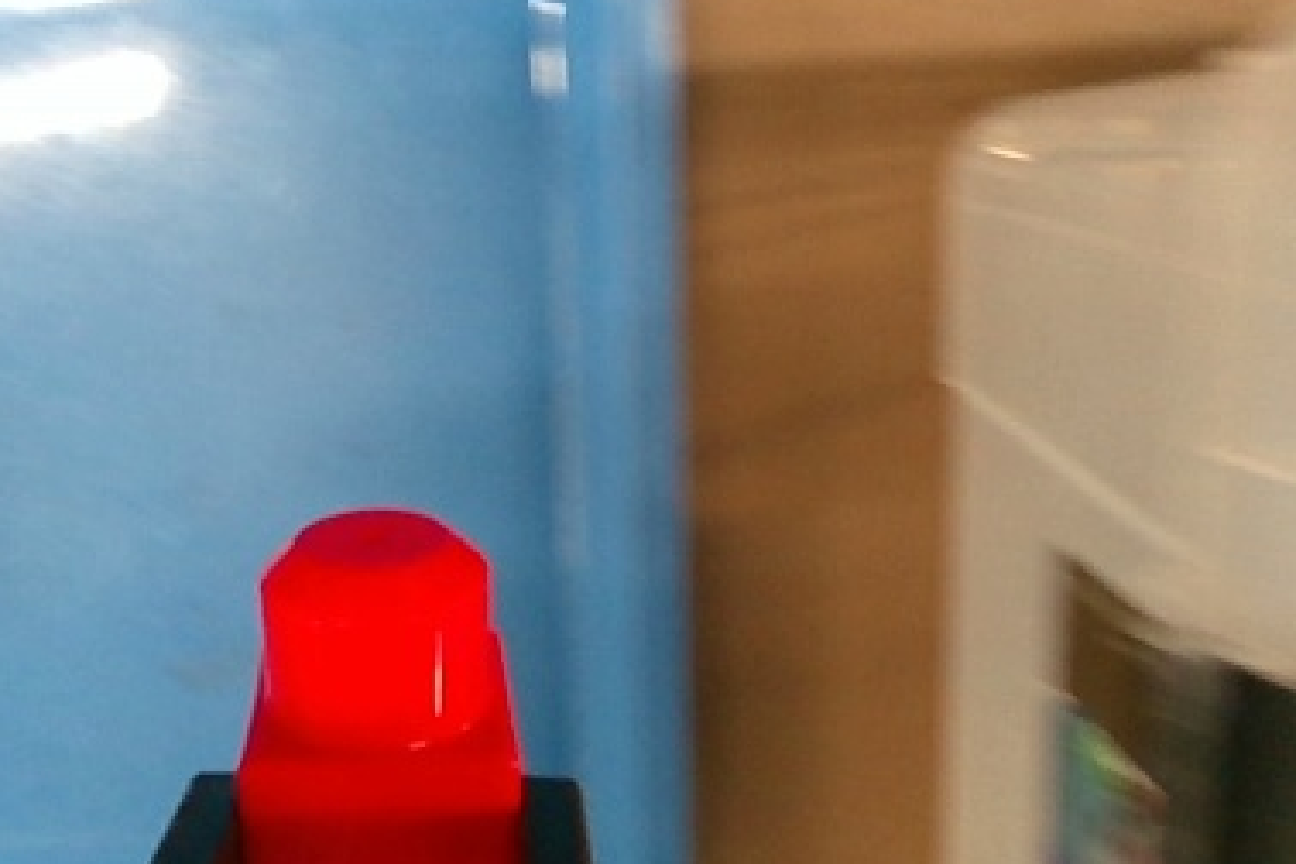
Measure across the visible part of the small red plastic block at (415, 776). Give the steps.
Physical size ≈ 3.0 cm
Opposite edges: (238, 776), (519, 776)
Size in pixels = 519 − 238 = 281 px
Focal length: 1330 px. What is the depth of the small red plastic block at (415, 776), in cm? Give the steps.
Distance from the camera = focal length × physical size / size in pixels = 1330 × 3.0 / 281 = 14.2 cm
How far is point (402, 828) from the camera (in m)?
0.142
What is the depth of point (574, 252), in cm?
34.0
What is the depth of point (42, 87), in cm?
32.5
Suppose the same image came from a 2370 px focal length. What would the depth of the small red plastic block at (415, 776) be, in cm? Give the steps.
Distance from the camera = focal length × physical size / size in pixels = 2370 × 3.0 / 281 = 25.3 cm
